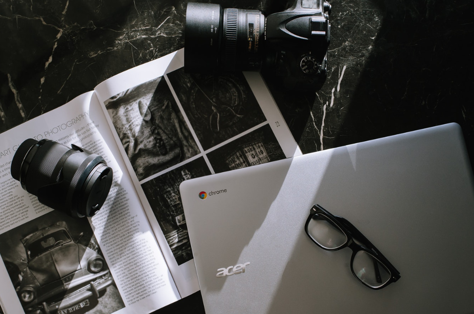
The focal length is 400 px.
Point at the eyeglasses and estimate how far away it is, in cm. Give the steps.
Pixel: (356, 242)
Endpoints: (310, 213), (391, 282)
Apparent size = sqrt((391 - 310)^2 + (282 - 213)^2) = 106 px
Actual size: about 12.8 cm
Distance = focal length * actual size / apparent size = 400 * 12.8 / 106 = 48.3 cm
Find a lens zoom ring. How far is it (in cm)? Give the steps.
Pixel: (230, 38)
Endpoints: (229, 70), (231, 8)
Apparent size = sqrt((231 - 229)^2 + (70 - 8)^2) = 62 px
Actual size: about 8.0 cm
Distance = focal length * actual size / apparent size = 400 * 8.0 / 62 = 51.6 cm
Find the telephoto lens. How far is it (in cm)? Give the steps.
Pixel: (63, 176)
Endpoints: (13, 155), (106, 195)
Apparent size = sqrt((106 - 13)^2 + (195 - 155)^2) = 101 px
Actual size: about 12.7 cm
Distance = focal length * actual size / apparent size = 400 * 12.7 / 101 = 50.3 cm
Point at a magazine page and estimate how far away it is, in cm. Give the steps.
Pixel: (188, 140)
Endpoints: (180, 293), (201, 75)
Apparent size = sqrt((201 - 180)^2 + (293 - 75)^2) = 219 px
Actual size: about 30.8 cm
Distance = focal length * actual size / apparent size = 400 * 30.8 / 219 = 56.3 cm
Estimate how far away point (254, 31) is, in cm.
50.7
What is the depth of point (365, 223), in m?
0.480
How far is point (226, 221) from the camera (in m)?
0.494
